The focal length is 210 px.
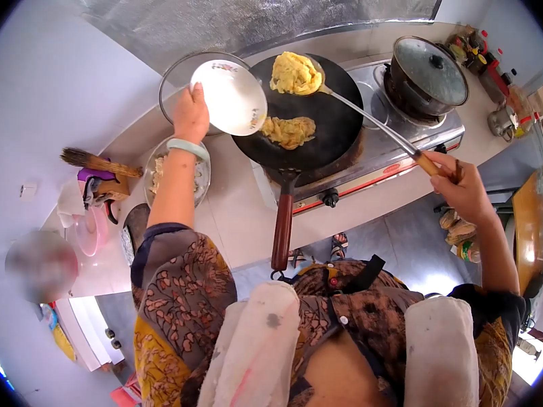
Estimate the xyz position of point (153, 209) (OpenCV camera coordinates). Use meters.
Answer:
(-0.179, 0.011, 0.280)

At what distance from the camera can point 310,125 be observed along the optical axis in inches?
19.58

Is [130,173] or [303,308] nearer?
[303,308]

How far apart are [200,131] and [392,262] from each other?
125.3cm

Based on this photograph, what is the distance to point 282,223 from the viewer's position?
1.346 ft

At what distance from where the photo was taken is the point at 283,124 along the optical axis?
0.51m

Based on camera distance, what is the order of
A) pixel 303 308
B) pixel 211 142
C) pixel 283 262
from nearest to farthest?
pixel 303 308, pixel 283 262, pixel 211 142

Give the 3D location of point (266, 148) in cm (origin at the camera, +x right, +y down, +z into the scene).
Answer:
(-1.1, -12.3, 45.9)

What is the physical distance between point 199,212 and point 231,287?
410mm

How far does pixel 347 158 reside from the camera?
51.4 centimetres

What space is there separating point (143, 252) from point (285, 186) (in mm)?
300

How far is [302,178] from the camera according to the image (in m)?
0.52

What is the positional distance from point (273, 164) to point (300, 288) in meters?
0.27

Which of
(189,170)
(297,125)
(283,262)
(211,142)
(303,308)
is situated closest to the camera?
(303,308)

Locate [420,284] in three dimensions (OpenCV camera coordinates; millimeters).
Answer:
(1041, 571, 1095)

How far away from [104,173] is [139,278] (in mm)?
679

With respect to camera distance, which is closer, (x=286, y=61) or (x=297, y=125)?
(x=286, y=61)

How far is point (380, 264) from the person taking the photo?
35.3 centimetres

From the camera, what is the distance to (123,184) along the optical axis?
836 mm

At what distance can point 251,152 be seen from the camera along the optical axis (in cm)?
45.3

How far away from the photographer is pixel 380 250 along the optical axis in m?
1.13

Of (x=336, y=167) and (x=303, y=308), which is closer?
(x=303, y=308)

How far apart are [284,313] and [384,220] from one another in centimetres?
119.5
